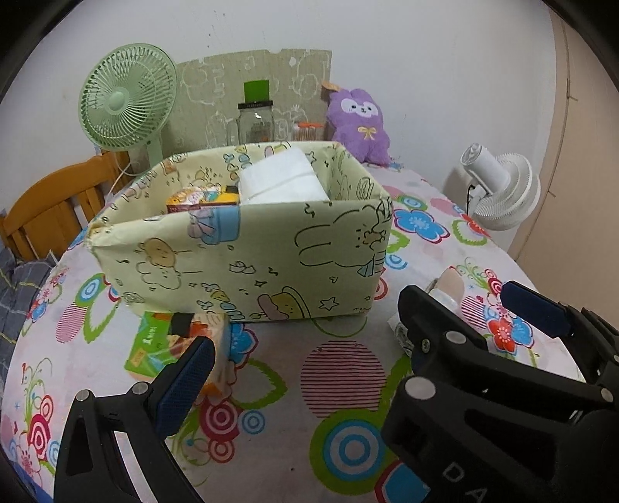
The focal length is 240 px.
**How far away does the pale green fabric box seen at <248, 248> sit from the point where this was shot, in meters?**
Around 0.121 m.

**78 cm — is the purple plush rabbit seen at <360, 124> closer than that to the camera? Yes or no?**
Yes.

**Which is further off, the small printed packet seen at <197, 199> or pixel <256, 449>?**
The small printed packet seen at <197, 199>.

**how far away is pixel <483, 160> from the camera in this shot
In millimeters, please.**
Around 485 mm.

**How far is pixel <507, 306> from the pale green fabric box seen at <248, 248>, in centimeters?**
Around 16.7 cm.

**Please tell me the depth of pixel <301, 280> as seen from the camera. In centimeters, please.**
Around 14.2 cm.

